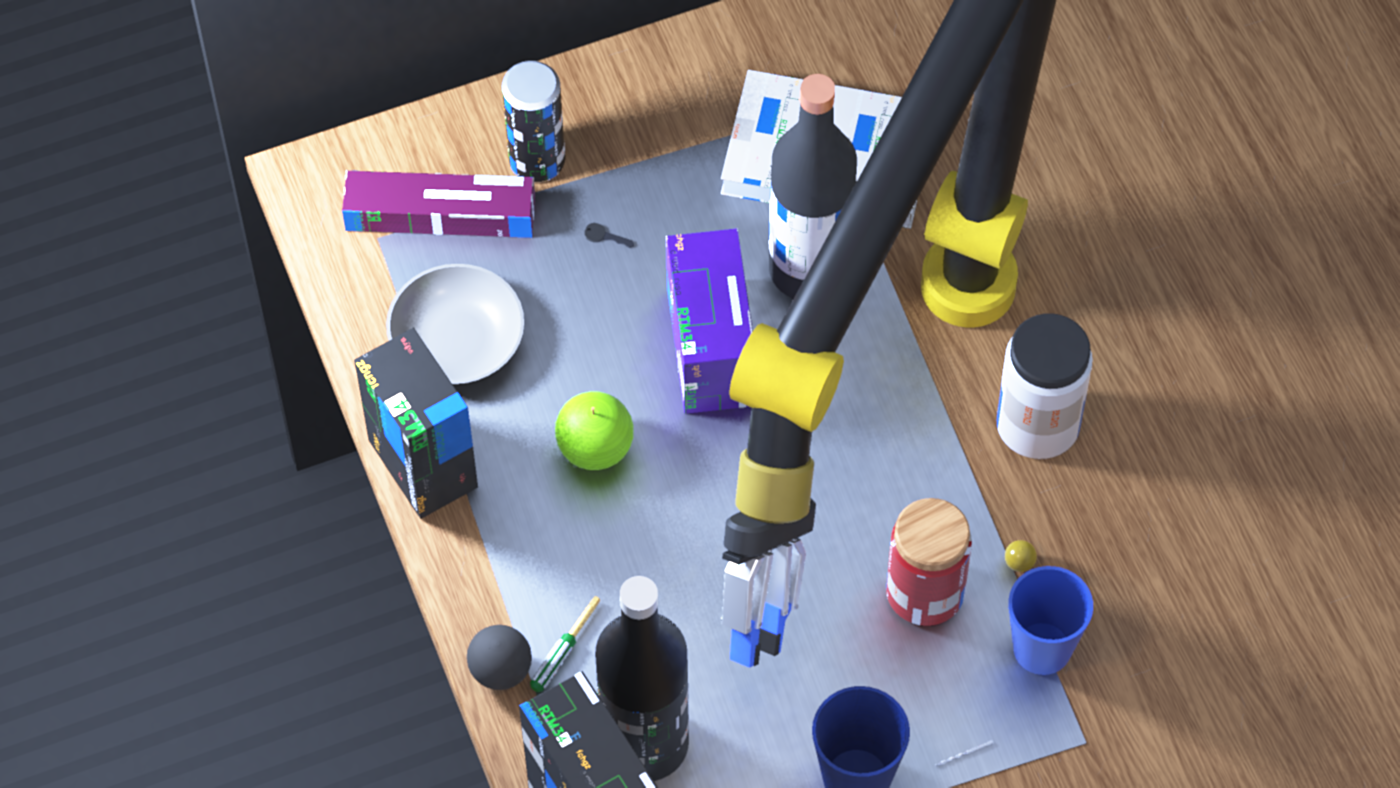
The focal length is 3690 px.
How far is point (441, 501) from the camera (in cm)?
328.8
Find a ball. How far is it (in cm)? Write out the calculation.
Location: (499, 657)
Endpoints: (476, 680), (522, 634)
Size in pixels = √((522 − 476)² + (680 − 634)²) = 65 px
Actual size ≈ 5.6 cm
Distance = focal length × actual size / size in pixels = 3690 × 5.6 / 65 = 317.9 cm
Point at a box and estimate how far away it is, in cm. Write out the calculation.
Location: (438, 204)
Endpoints: (343, 200), (533, 207)
Size in pixels = √((533 − 343)² + (207 − 200)²) = 190 px
Actual size ≈ 17.6 cm
Distance = focal length × actual size / size in pixels = 3690 × 17.6 / 190 = 341.8 cm
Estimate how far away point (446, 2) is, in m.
3.456
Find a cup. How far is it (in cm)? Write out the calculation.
Location: (1048, 617)
Endpoints: (1045, 566), (1058, 670)
Size in pixels = √((1058 − 1045)² + (670 − 566)²) = 105 px
Actual size ≈ 9.2 cm
Distance = focal length × actual size / size in pixels = 3690 × 9.2 / 105 = 323.3 cm
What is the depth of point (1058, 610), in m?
3.216
